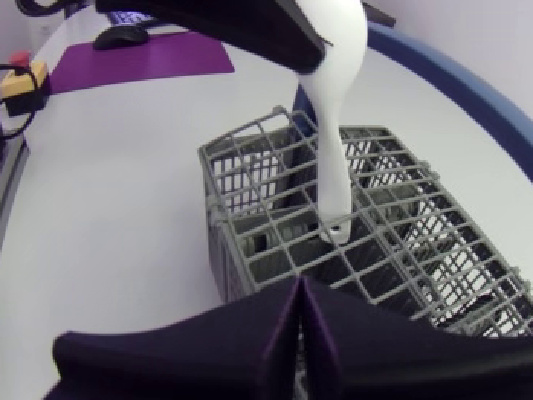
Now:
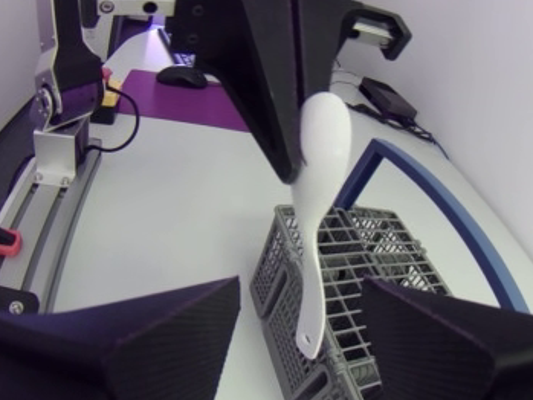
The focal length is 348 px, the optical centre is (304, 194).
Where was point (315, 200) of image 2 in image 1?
moved
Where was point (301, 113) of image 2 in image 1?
moved
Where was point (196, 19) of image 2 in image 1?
moved
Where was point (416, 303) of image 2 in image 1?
on the gripper
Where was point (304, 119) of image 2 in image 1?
moved
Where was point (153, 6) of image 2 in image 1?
moved
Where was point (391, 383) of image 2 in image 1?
on the gripper
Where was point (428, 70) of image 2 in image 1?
out of view
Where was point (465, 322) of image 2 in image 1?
on the gripper
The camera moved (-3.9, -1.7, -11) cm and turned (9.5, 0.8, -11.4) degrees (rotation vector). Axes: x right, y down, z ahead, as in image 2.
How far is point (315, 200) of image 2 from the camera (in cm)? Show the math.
Same point in image 1: it moved, so can't triangulate
Depth ≈ 10.7 cm
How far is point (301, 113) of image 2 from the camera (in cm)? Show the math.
Same point in image 1: it moved, so can't triangulate
Depth ≈ 10.6 cm
